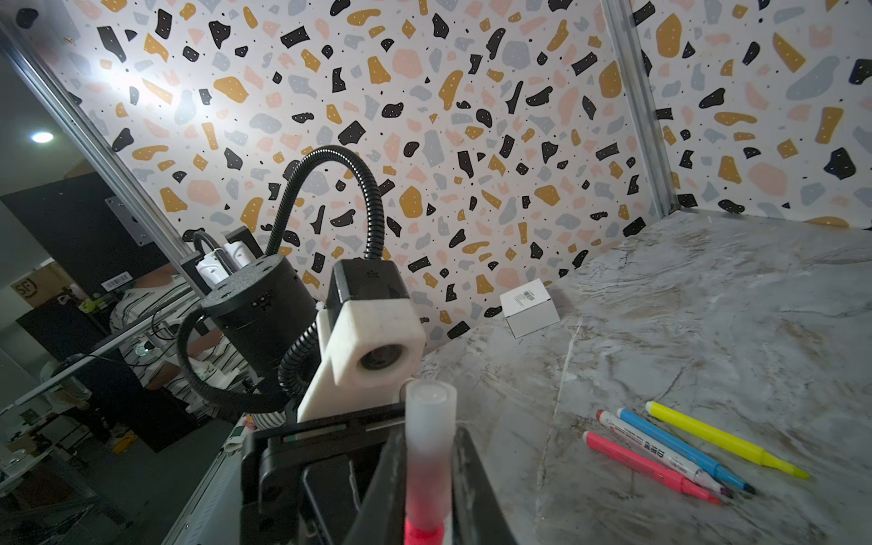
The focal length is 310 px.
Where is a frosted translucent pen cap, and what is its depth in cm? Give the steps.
Position in the image: (429, 424)
Edge pixels: (407, 455), (450, 456)
Size in pixels = √((450 − 407)² + (456 − 455)²) = 43 px
Actual size ≈ 1.2 cm
Distance = focal length × actual size / size in pixels = 310 × 1.2 / 43 = 8.7 cm
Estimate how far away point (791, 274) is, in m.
0.42
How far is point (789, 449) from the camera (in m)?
0.28
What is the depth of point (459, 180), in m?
0.70
